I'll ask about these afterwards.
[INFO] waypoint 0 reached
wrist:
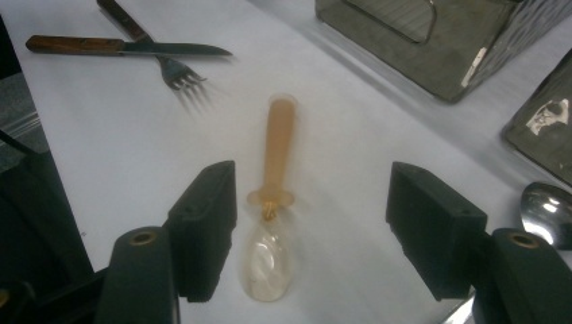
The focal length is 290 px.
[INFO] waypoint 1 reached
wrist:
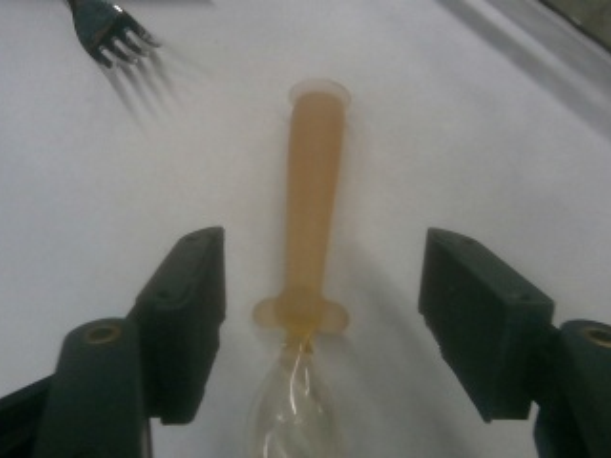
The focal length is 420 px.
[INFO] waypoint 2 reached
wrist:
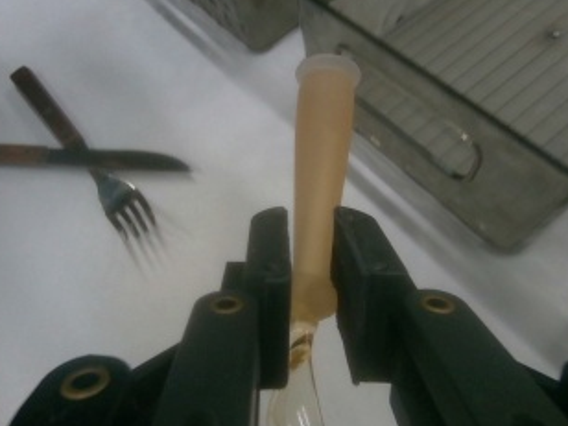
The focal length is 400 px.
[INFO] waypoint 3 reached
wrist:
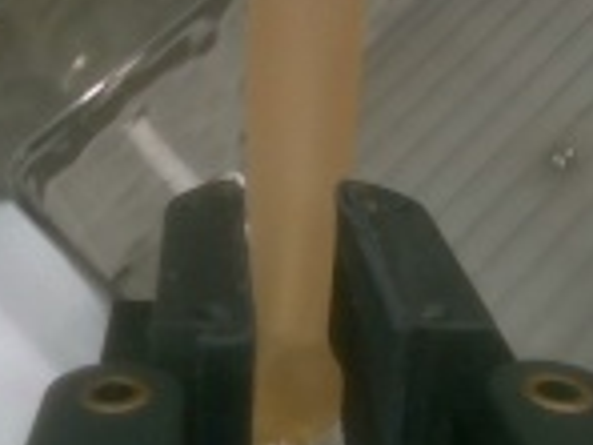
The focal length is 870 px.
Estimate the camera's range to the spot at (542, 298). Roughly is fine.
approx. 0.25 m
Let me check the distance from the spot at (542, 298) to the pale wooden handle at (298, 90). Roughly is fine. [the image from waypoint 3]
approx. 0.17 m
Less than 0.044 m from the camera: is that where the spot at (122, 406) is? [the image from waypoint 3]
nope
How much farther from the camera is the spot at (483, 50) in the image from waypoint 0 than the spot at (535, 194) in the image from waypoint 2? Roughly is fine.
0.02 m
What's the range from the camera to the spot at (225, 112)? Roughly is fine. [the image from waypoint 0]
approx. 0.22 m
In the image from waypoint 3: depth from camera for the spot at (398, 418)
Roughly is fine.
approx. 0.08 m
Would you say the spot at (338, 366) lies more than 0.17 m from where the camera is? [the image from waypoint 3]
nope
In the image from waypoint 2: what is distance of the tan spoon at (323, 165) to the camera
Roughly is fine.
approx. 0.10 m
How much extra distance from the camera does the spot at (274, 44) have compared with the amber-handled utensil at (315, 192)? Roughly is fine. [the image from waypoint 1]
approx. 0.03 m
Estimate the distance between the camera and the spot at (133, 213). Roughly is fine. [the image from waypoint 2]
approx. 0.24 m
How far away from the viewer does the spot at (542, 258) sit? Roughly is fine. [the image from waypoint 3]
approx. 0.26 m
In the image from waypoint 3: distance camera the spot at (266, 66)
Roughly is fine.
approx. 0.10 m
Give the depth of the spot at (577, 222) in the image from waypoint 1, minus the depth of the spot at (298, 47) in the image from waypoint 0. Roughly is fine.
-0.12 m
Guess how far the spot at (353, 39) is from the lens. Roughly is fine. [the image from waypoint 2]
approx. 0.17 m
